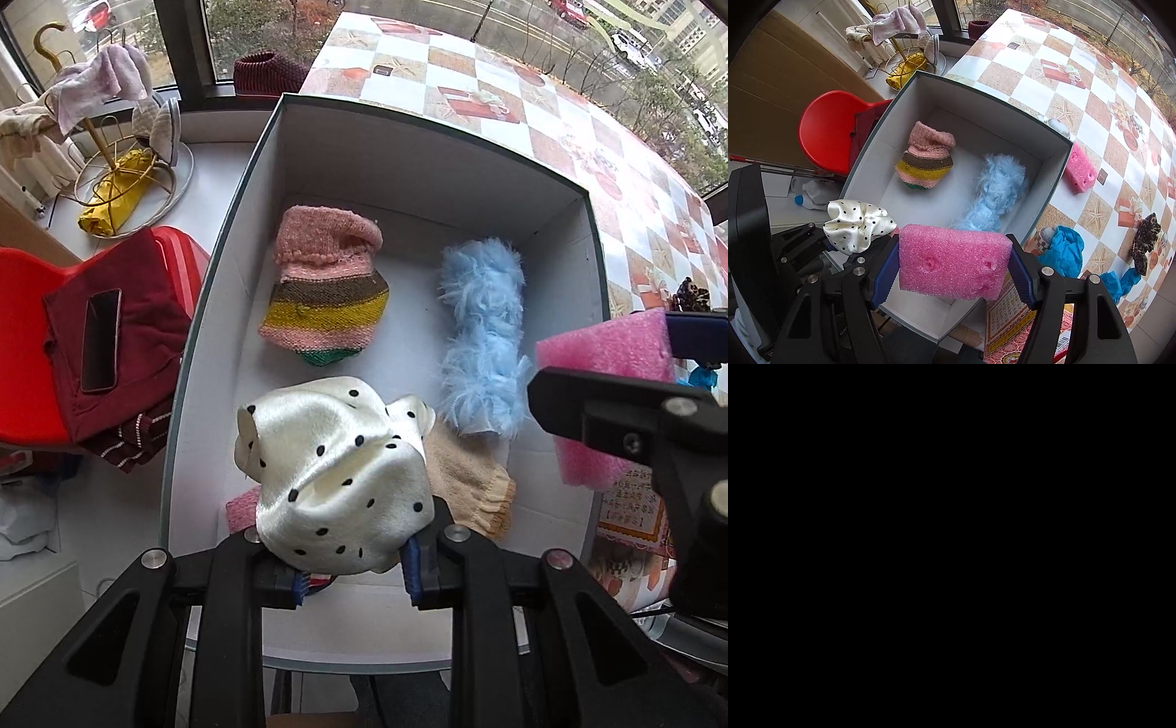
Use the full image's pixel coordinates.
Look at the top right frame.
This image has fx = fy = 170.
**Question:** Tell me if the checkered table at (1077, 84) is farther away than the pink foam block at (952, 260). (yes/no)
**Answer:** Yes.

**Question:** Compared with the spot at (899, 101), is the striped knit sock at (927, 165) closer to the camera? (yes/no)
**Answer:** No.

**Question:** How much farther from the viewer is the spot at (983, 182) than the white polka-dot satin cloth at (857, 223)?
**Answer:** 84 millimetres.

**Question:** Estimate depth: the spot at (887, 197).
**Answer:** 276 millimetres.

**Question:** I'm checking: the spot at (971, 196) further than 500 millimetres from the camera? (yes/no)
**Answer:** No.

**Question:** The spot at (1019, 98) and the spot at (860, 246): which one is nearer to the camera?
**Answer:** The spot at (860, 246).

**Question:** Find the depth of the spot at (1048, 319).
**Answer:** 44 millimetres.

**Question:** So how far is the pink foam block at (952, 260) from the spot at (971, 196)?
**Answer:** 160 millimetres.

